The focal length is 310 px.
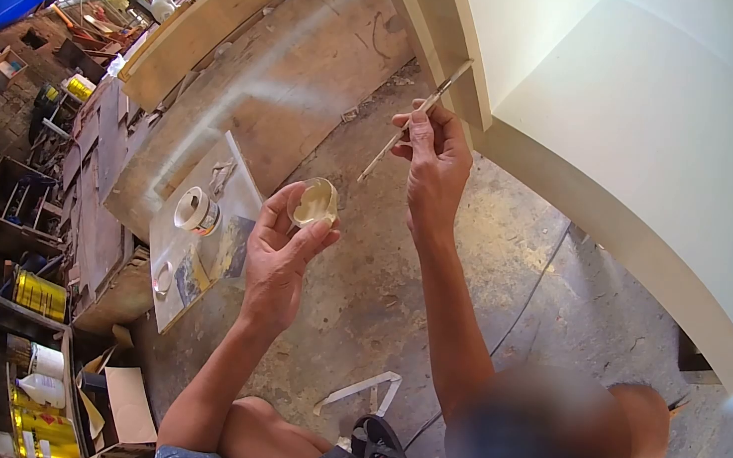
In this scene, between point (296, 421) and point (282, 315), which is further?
point (296, 421)

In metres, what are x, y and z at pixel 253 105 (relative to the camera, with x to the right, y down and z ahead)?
(-0.389, -0.427, 0.942)

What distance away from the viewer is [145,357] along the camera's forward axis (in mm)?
1064

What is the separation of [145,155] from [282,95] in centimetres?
54.0

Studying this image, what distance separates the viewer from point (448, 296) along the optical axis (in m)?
0.304

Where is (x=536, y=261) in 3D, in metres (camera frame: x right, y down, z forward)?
(0.386, 0.074, 0.612)

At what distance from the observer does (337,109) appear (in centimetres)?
105.6

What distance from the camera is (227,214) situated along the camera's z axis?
24.13 inches

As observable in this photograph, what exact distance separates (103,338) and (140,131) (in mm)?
1197

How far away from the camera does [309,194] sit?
33.4 cm

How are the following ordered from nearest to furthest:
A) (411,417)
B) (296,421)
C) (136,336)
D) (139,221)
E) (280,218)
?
(280,218) < (411,417) < (296,421) < (139,221) < (136,336)

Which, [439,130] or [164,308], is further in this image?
[164,308]

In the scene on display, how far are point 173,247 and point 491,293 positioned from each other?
774mm

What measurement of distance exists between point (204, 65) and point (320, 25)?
1.475 ft

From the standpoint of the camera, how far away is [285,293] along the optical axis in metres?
0.289

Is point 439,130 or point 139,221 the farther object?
point 139,221

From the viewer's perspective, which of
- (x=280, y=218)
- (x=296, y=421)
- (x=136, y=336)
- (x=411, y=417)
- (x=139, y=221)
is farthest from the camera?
(x=136, y=336)

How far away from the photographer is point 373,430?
57.0 centimetres

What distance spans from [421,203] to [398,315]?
1.569 ft

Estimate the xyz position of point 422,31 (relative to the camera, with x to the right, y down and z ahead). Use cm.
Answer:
(6.0, -20.8, 26.8)

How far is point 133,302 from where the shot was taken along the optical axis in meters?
1.046

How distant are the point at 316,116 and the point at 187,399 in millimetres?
986

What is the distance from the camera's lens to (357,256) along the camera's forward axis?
2.664ft
